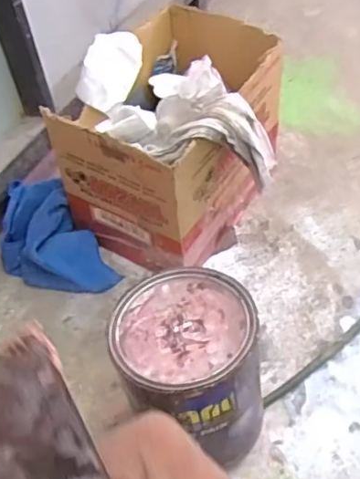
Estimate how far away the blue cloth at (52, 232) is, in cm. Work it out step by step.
Edge pixels: (5, 271), (116, 271)
True span ≈ 17.4 cm
Span in the image = 116 - 5 = 111 px
Focal length ≈ 570 px
Distance from the camera = focal length · true span / span in the image = 570 · 17.4 / 111 = 89.4 cm
